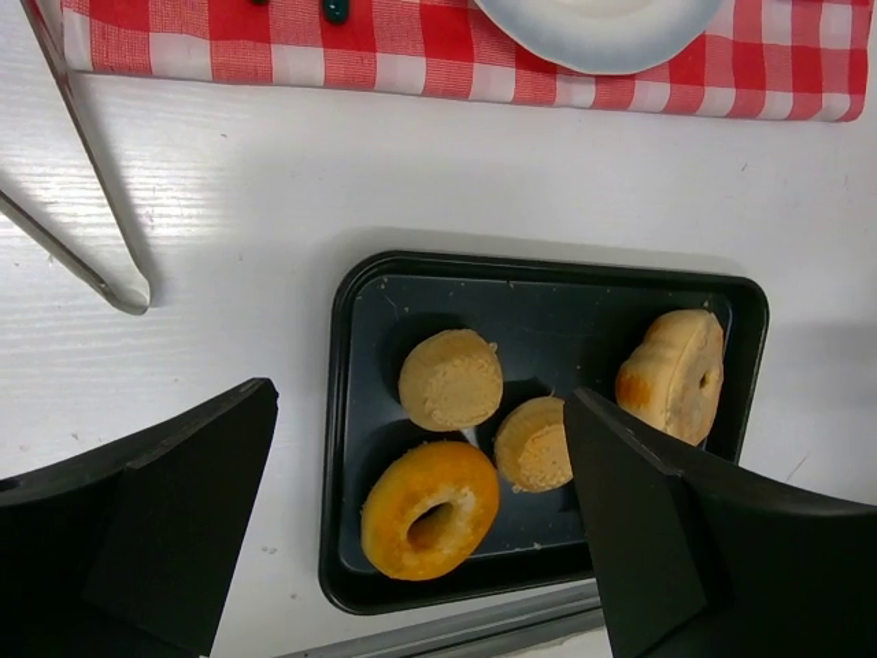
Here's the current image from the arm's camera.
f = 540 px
Would the test x > width / 2 evaluate to true for the plate located at (600, 37)? yes
On which side should I place a label so it stays clear of the plate located at (600, 37), right or left? left
